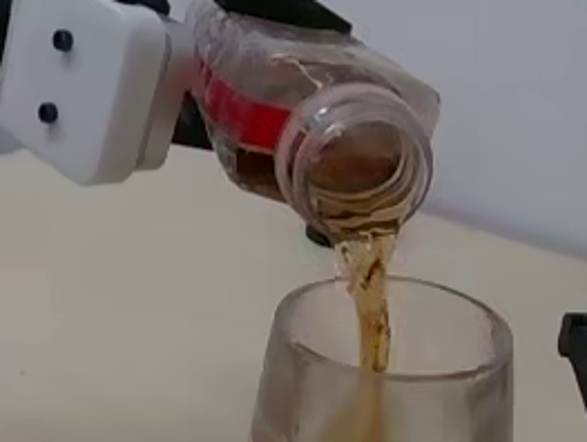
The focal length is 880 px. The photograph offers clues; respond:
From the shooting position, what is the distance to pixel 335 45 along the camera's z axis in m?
0.243

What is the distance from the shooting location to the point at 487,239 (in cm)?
71.7

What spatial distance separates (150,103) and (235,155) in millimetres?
32

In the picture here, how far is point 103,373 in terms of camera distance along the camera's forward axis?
1.540 feet

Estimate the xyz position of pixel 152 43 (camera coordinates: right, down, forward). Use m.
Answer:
(-0.033, -0.041, 0.204)

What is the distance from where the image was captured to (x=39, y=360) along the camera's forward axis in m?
0.476

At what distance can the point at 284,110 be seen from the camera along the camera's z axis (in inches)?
8.76

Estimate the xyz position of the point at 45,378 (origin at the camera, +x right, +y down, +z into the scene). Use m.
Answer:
(-0.134, 0.085, 0.458)

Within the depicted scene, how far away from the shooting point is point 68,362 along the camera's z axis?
476 mm

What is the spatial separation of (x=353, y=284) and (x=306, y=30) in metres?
0.080

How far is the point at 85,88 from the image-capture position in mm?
209

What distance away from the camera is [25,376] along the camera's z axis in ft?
1.506
